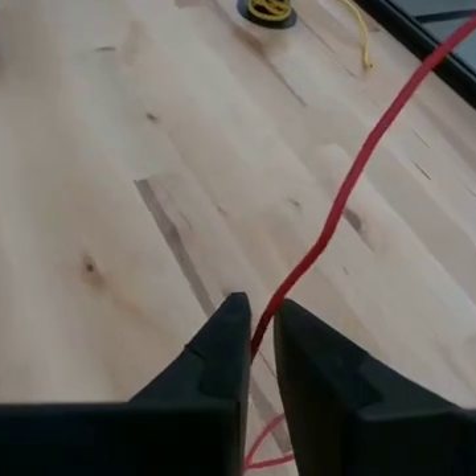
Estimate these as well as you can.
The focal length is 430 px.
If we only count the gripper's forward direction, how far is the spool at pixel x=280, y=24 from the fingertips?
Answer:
The spool at pixel x=280, y=24 is 41.5 centimetres ahead.
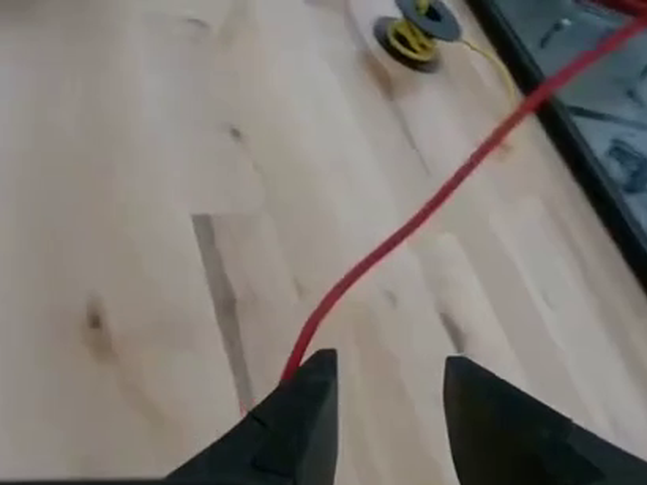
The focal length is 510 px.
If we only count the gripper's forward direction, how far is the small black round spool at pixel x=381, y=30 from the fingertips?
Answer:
The small black round spool at pixel x=381, y=30 is 38.9 centimetres ahead.
